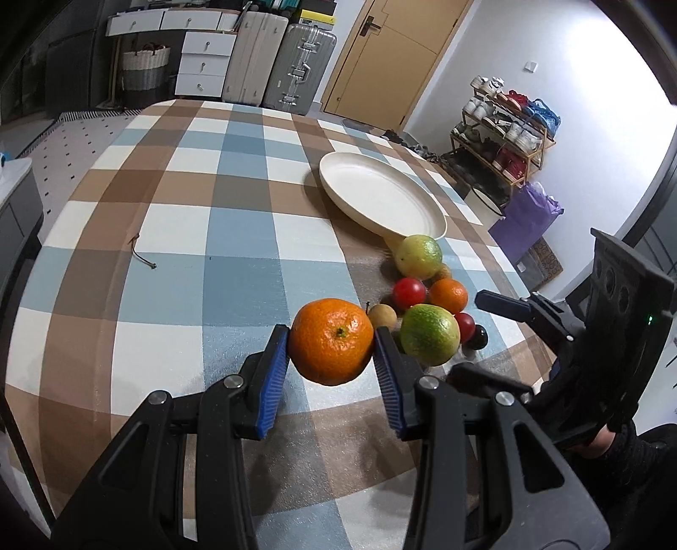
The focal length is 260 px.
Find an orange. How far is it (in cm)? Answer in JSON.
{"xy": [332, 333], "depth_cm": 10.6}
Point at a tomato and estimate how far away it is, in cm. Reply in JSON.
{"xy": [410, 291], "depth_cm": 26.8}
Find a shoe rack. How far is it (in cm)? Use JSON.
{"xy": [534, 159], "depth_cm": 139.9}
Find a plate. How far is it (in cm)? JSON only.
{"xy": [372, 191], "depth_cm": 43.8}
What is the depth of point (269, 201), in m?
0.326
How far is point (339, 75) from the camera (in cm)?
223.9
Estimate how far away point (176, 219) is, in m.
0.240
